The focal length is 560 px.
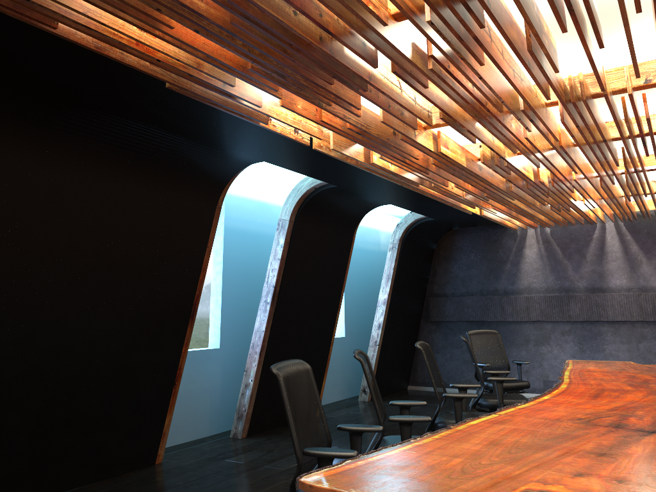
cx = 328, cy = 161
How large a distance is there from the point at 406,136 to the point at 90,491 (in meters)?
4.16

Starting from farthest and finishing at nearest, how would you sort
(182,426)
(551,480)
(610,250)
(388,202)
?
(610,250)
(388,202)
(182,426)
(551,480)

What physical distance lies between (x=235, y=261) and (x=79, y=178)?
3.60 meters

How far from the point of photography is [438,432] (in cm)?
334

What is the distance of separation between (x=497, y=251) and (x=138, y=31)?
29.7 feet

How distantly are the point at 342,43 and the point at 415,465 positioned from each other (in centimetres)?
213

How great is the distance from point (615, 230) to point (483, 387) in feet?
16.5

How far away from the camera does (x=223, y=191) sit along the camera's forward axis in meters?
6.15

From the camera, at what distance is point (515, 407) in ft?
13.5

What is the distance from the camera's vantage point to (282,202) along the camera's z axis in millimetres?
9189

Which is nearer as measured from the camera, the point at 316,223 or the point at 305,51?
the point at 305,51

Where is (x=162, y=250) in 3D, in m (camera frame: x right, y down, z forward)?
(-1.63, 0.88, 5.54)

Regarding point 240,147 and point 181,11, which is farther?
point 240,147

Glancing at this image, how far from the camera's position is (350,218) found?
8.31 m

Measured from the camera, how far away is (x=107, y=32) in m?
2.90

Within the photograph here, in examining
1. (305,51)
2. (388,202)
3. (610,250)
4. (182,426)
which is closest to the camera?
(305,51)

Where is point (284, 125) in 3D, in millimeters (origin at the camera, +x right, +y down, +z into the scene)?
(-356, -301, 4629)

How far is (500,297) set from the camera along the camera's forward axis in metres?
10.4

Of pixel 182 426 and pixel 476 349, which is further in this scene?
pixel 476 349

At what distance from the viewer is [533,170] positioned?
6442 mm

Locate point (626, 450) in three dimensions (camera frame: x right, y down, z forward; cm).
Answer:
(153, 147, 287)

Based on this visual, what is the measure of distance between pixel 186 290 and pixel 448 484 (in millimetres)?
4044

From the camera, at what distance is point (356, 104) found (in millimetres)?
3952
